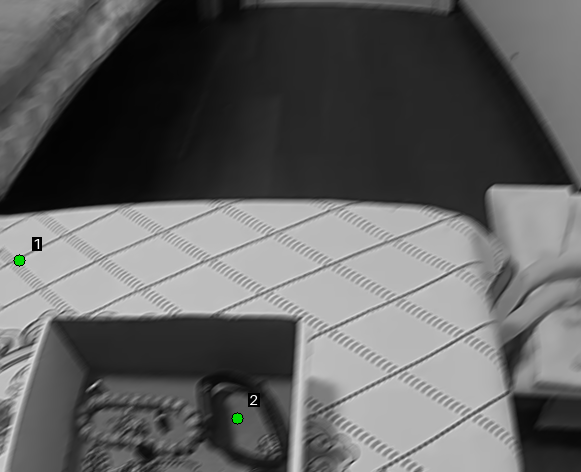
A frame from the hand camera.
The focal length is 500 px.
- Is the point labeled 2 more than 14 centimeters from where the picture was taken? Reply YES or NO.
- YES.
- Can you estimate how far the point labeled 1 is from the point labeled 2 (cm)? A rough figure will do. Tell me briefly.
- Straight line: 29 centimeters.
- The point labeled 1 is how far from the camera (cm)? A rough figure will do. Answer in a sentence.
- The depth is 45 centimeters.
